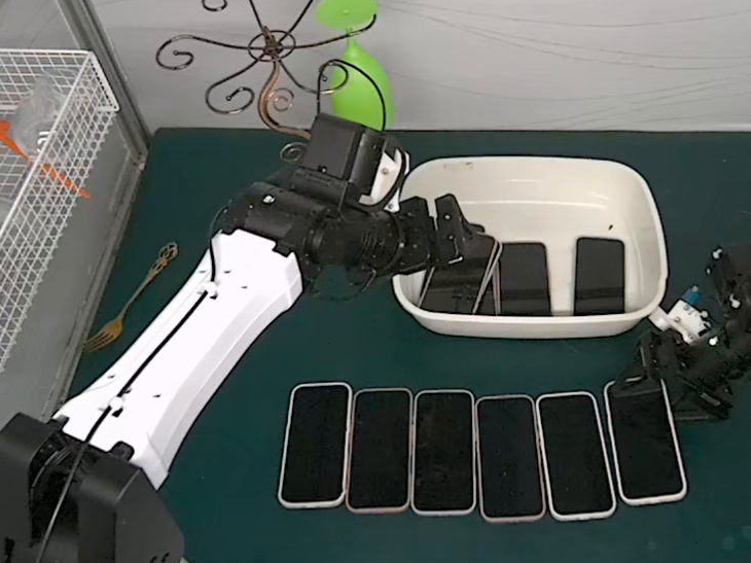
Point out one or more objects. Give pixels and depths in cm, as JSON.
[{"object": "cream case phone", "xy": [571, 436], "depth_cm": 90.4}, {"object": "mint green case phone", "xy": [442, 454], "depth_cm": 89.0}, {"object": "rose case phone", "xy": [382, 423], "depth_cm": 92.0}, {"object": "brass spoon", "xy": [101, 338], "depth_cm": 100.1}, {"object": "black metal cup stand", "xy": [226, 96], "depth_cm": 82.7}]
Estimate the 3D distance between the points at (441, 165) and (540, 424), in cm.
40.2
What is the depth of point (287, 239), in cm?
55.5
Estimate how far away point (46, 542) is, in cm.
44.9
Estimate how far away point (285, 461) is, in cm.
88.4
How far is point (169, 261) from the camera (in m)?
1.07
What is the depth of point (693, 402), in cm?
86.1
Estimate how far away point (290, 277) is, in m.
0.55
